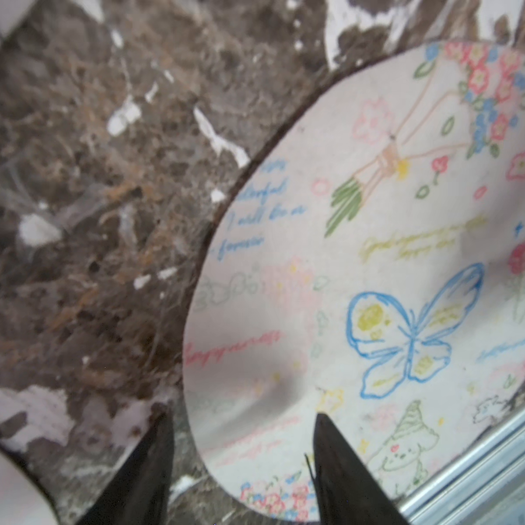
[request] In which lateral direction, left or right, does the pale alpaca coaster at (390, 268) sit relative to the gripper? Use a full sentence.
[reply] Horizontally, the pale alpaca coaster at (390, 268) is offset from the gripper to the right.
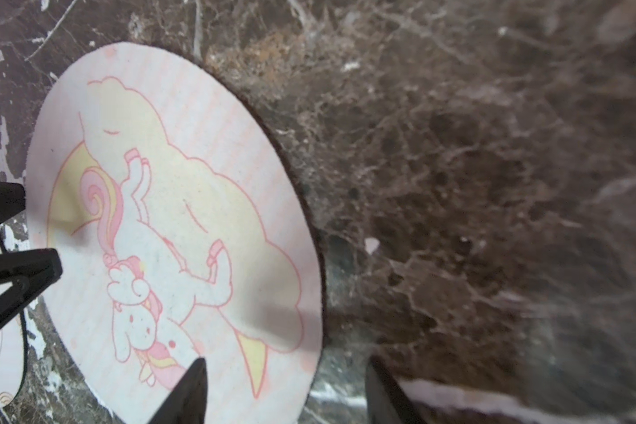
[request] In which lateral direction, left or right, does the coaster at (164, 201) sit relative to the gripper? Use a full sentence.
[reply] Horizontally, the coaster at (164, 201) is offset from the gripper to the left.
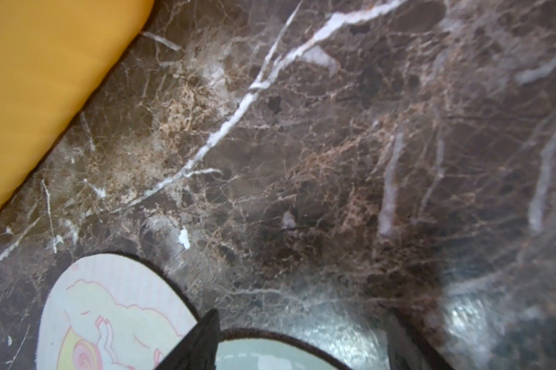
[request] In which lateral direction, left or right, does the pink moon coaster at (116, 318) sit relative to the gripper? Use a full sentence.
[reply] Horizontally, the pink moon coaster is offset from the gripper to the left.
